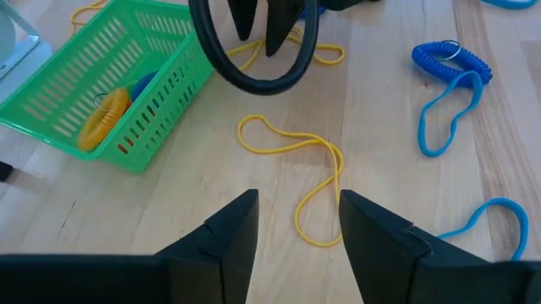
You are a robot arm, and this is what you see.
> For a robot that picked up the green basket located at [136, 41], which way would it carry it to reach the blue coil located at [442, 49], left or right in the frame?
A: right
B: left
A
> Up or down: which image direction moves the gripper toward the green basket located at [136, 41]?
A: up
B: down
A
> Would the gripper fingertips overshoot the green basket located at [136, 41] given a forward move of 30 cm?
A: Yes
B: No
A
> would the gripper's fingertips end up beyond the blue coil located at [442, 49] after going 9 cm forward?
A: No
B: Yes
A
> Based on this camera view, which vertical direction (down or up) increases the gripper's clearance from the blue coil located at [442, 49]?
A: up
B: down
B
